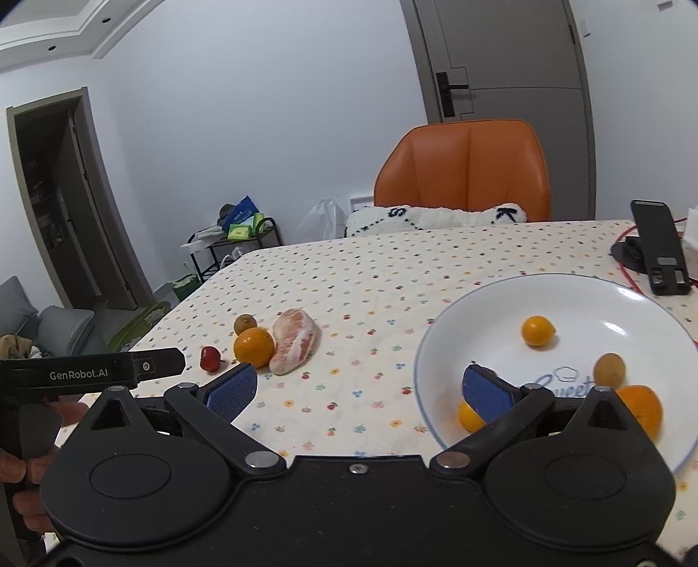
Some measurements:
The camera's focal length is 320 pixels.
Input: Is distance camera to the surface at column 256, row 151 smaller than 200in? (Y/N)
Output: Y.
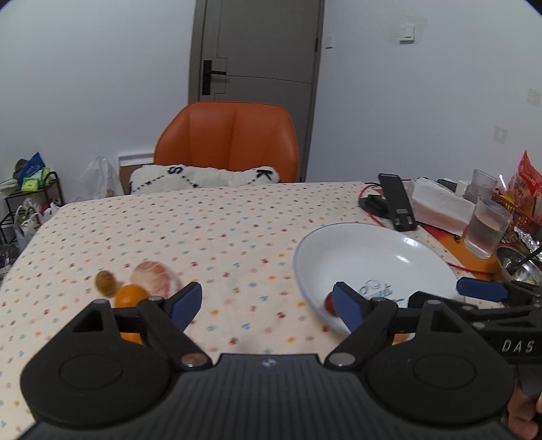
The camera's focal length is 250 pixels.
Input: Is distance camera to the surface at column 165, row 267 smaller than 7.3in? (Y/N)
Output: N.
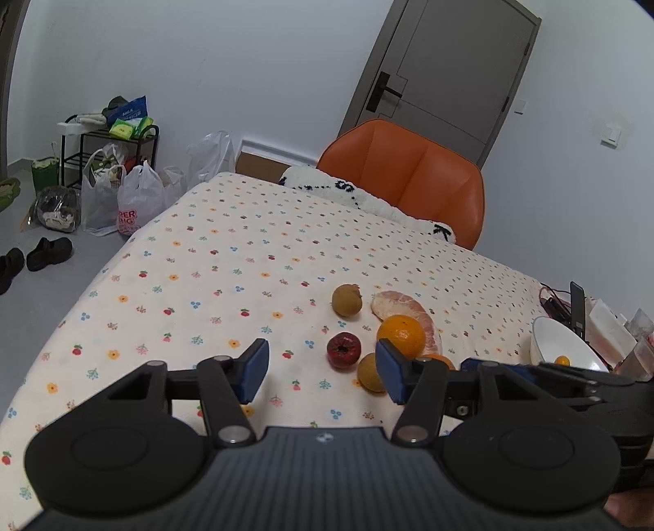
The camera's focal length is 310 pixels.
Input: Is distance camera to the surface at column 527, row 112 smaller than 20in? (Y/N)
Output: N.
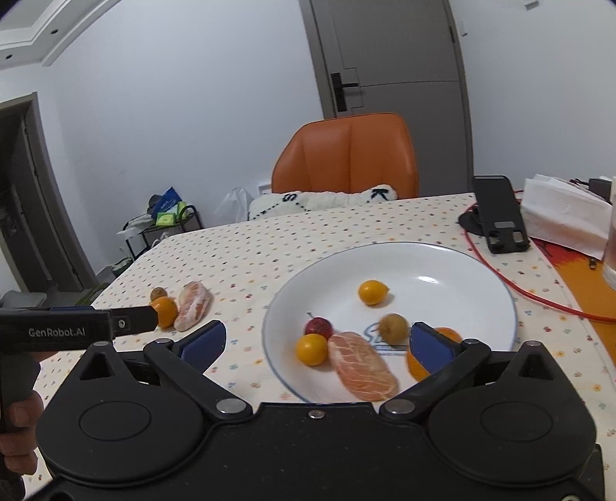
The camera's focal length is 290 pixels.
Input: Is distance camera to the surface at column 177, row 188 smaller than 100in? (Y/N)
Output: Y.
